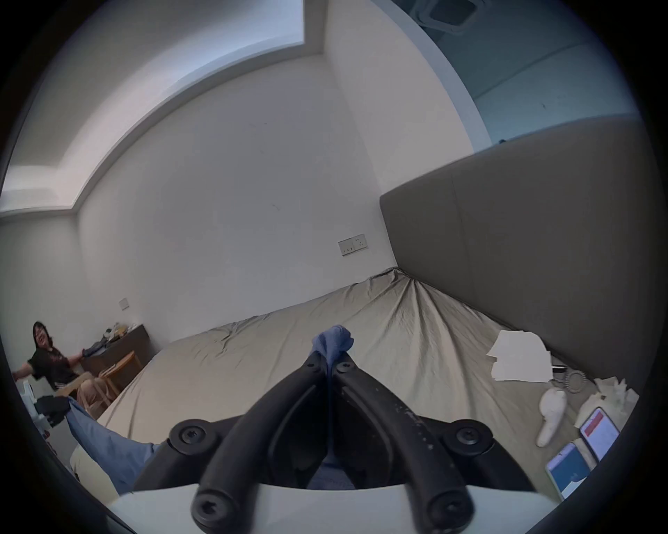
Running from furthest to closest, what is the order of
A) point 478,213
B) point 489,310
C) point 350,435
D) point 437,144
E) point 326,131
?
point 326,131
point 437,144
point 489,310
point 478,213
point 350,435

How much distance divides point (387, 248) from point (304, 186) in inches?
26.30

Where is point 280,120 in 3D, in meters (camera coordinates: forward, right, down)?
(1.069, -0.364, -0.997)

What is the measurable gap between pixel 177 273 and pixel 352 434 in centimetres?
162.2

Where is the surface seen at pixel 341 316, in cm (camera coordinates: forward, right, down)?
(91.8, 3.4, 23.5)

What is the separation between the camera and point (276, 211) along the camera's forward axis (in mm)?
1183

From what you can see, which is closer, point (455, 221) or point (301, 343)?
point (455, 221)

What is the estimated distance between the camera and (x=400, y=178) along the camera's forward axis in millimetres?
909

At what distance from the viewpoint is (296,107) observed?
1.06 meters

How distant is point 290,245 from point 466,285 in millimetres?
999

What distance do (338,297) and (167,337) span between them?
1.55 metres

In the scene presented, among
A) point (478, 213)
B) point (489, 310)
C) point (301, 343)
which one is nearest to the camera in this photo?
point (478, 213)

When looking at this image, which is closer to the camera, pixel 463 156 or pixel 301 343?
pixel 463 156

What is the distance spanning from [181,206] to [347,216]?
1.19 meters

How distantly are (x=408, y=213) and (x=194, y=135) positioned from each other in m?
1.57

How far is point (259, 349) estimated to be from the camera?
83.4 centimetres

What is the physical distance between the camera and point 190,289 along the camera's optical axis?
121.0 centimetres

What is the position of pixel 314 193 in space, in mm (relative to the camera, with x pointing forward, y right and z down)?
(1185, -123, -467)

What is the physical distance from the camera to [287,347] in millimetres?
796

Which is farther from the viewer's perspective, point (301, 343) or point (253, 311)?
point (253, 311)

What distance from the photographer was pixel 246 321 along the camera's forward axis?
1.25m

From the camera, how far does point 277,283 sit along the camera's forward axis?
49.77 inches

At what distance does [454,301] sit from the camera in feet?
2.23
